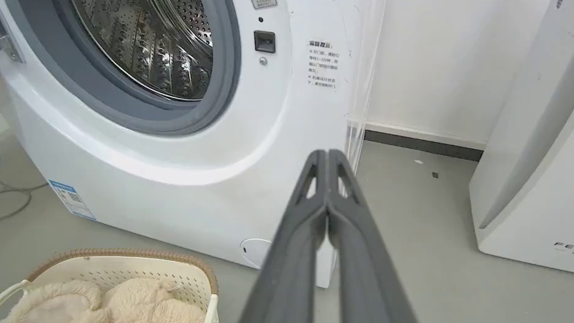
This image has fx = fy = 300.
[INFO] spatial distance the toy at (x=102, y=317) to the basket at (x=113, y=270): 0.092 m
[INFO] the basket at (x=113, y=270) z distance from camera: 0.542 m
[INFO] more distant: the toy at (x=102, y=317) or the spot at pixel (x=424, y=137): The spot at pixel (x=424, y=137)
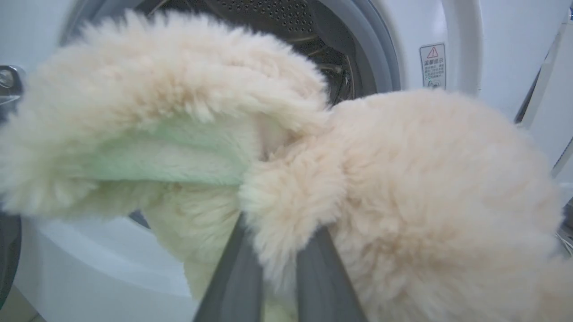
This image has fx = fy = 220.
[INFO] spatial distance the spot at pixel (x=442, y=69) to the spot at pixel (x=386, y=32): 0.077 m
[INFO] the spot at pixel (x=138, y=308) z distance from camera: 0.309 m
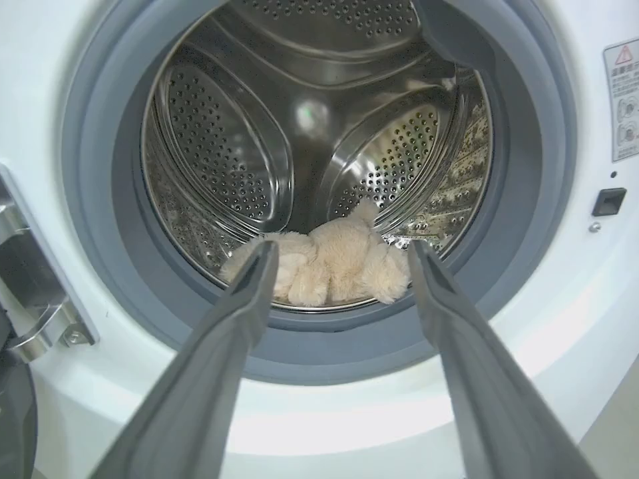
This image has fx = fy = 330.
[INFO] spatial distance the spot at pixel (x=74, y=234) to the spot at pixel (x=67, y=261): 0.023 m
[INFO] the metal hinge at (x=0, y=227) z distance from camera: 0.196 m
